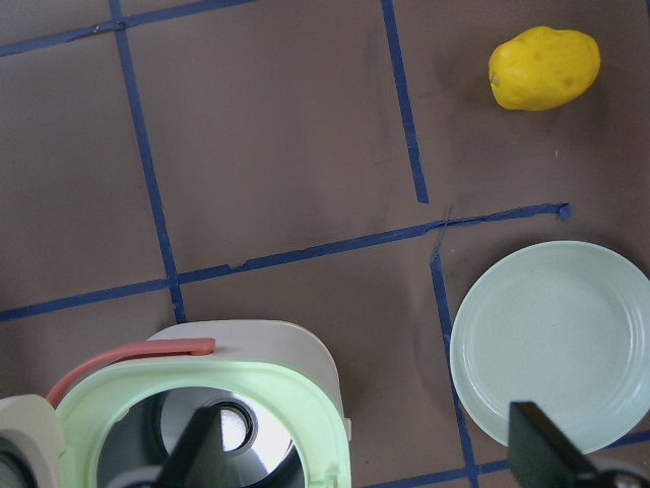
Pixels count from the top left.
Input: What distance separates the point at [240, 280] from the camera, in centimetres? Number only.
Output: 44.2
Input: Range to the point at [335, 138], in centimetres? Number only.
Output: 43.3
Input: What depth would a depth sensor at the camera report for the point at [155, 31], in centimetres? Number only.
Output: 42.5
